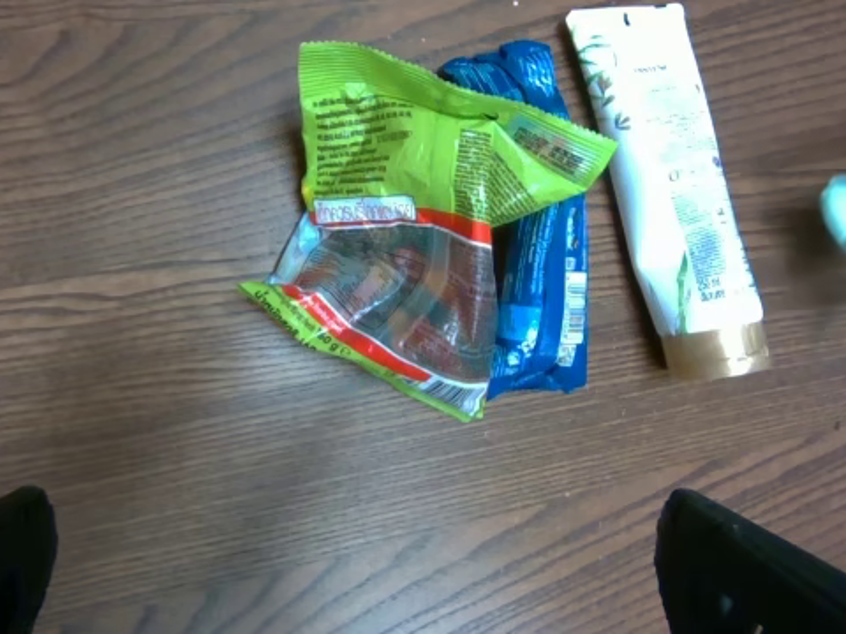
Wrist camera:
To be level with the green packet at column 441, row 159, the gripper must still advance 18.1 cm.
To be level with the tube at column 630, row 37, the gripper must still advance 28.3 cm.
To be level with the blue packet at column 543, row 296, the gripper must still advance 18.6 cm.
The end effector points straight at the tube after shifting 15.8 cm right and 7.4 cm up.
The planar move that aligns the end effector with the green packet at column 441, row 159 is 4.1 cm right and 2.5 cm up.
